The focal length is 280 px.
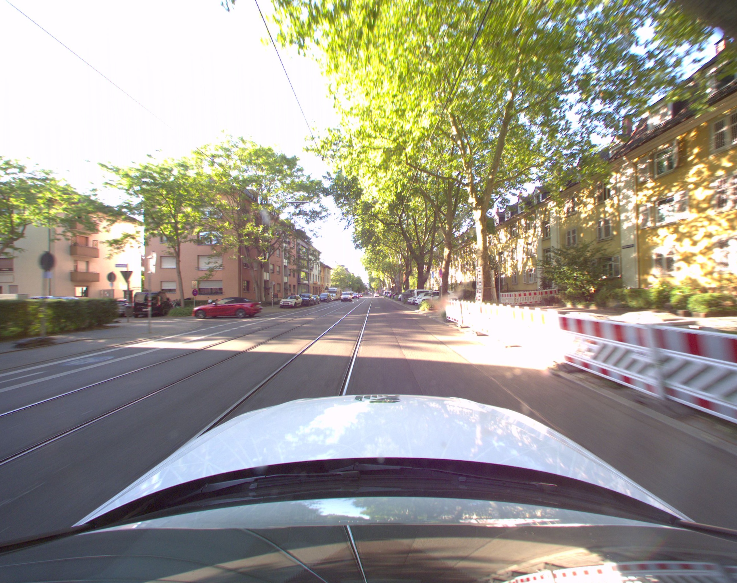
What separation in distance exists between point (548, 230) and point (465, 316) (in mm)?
23733

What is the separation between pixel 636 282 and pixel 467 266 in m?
34.4

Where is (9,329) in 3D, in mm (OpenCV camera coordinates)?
(-12449, 1337, 9436)

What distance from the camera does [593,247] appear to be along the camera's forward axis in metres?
22.2

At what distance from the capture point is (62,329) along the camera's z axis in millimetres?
11230

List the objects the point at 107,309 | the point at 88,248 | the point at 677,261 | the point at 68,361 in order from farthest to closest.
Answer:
the point at 88,248, the point at 677,261, the point at 107,309, the point at 68,361

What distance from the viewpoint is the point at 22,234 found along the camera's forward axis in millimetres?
24777

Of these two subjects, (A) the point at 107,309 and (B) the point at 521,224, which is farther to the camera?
(B) the point at 521,224

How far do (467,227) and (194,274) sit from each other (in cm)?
2981

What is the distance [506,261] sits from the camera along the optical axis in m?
36.7

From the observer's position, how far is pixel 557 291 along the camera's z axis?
22215mm

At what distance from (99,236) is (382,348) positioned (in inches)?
1698

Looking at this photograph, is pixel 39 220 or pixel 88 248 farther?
pixel 88 248

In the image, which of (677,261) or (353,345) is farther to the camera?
(677,261)

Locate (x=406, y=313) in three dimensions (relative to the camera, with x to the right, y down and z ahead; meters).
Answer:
(2.37, 1.70, 20.08)

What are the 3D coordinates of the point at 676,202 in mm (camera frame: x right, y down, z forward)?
(17046, -4847, 15548)

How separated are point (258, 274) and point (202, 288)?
6830mm

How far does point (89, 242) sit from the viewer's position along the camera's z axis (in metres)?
32.3

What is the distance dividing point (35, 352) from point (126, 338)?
2.48m

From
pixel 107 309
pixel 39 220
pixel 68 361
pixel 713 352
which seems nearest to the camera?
pixel 713 352

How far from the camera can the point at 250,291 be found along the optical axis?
3462 centimetres

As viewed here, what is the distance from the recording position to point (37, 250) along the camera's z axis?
28.8 metres

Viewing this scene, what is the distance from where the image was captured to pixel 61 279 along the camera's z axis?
96.1 ft
